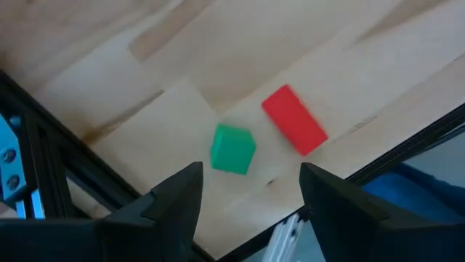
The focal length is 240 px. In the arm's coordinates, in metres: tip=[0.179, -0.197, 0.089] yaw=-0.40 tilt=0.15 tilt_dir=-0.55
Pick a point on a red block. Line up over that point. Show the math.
Red block: at (298, 124)
Where the gripper would land: (227, 111)
Gap right in the picture ≈ 0.060 m
Gap up in the picture ≈ -0.011 m
Picture right, in the arm's axes = (cos(yaw), sin(yaw)) = (cos(-0.40), sin(-0.40)) = (0.921, -0.389)
Picture up, in the arm's axes = (-sin(yaw), cos(yaw)) = (0.389, 0.921)
Move = gap right * picture right + gap up * picture up = 0.060 * (0.921, -0.389) + (-0.011) * (0.389, 0.921) = (0.051, -0.033) m
Target = tip + move = (0.179, -0.197) + (0.051, -0.033) = (0.230, -0.230) m
Distance to move = sqrt(0.051^2 + (-0.033)^2) = 0.061 m
Lined up before moving (within 0.02 m)? 0.061 >= 0.02, so no
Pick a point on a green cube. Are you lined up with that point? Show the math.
Green cube: at (233, 148)
Where the gripper would land: (227, 111)
Gap right in the picture ≈ 0.002 m
Gap up in the picture ≈ -0.025 m
Picture right, in the arm's axes = (cos(yaw), sin(yaw)) = (cos(-0.40), sin(-0.40)) = (0.921, -0.389)
Picture up, in the arm's axes = (-sin(yaw), cos(yaw)) = (0.389, 0.921)
Move = gap right * picture right + gap up * picture up = 0.002 * (0.921, -0.389) + (-0.025) * (0.389, 0.921) = (-0.008, -0.024) m
Target = tip + move = (0.179, -0.197) + (-0.008, -0.024) = (0.171, -0.221) m
Distance to move = sqrt((-0.008)^2 + (-0.024)^2) = 0.025 m
Lined up (within 0.02 m)? 0.025 >= 0.02, so no
